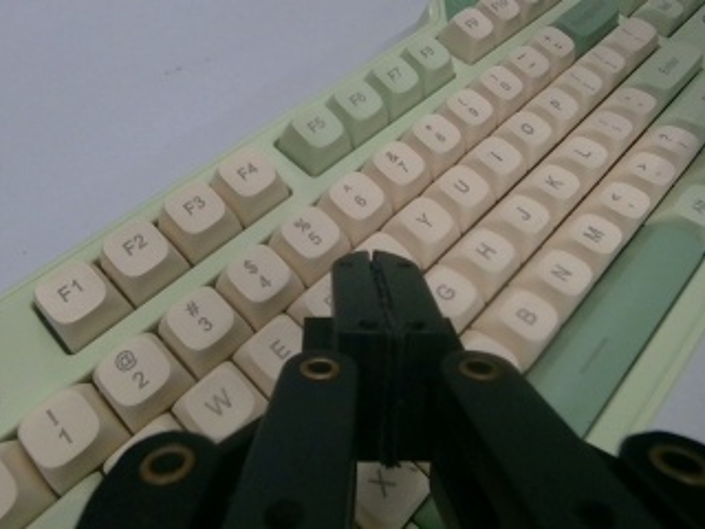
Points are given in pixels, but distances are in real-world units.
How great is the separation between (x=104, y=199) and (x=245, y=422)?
11.7cm

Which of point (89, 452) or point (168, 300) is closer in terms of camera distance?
point (89, 452)

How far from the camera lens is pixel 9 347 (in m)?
0.11

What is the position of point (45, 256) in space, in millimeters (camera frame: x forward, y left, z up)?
(163, 110, 3)

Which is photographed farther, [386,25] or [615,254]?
[386,25]

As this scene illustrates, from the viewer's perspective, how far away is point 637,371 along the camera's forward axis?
0.425ft

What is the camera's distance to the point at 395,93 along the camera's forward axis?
16.5cm

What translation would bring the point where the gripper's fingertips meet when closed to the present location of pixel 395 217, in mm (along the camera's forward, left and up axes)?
(29, -11, 22)

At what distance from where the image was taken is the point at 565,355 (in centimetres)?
12.4

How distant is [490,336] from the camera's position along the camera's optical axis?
0.411 feet

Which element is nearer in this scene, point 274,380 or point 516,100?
point 274,380

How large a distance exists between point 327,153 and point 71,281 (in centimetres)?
8.2

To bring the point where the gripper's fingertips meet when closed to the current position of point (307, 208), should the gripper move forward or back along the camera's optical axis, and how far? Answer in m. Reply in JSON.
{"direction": "forward", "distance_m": 0.022}

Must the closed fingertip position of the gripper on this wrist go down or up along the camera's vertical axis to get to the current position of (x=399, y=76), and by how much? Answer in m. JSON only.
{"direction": "up", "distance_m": 0.074}

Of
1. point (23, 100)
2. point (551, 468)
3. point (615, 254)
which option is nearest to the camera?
point (551, 468)

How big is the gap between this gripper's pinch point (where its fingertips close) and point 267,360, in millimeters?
27

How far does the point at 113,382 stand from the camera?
0.10 meters

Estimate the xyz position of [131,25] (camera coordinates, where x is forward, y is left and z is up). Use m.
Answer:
(0.242, 0.116, 0.126)

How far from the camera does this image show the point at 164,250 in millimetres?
123

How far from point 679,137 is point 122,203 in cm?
20.2

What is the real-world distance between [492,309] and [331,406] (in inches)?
3.21

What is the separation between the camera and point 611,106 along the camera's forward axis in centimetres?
18.0

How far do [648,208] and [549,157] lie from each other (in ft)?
0.11

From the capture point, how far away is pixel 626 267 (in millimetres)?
142

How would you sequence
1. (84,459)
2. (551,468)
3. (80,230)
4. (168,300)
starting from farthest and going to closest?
(80,230) > (168,300) > (84,459) > (551,468)

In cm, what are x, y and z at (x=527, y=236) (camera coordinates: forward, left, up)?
(14.3, -5.1, 0.8)

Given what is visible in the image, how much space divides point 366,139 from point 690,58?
139mm
